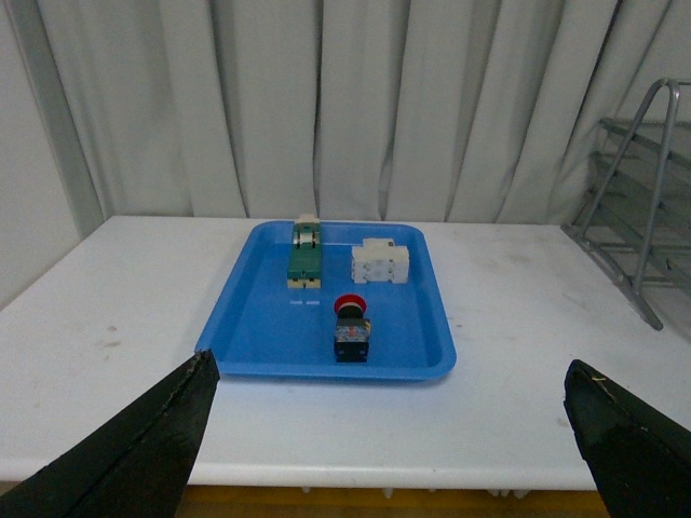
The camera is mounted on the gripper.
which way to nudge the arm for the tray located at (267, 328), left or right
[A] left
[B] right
[A] left
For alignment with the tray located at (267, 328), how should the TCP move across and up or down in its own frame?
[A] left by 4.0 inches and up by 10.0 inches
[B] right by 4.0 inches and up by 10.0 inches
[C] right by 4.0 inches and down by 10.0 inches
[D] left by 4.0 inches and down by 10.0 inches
[D] left by 4.0 inches and down by 10.0 inches
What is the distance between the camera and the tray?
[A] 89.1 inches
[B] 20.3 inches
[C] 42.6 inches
[B] 20.3 inches
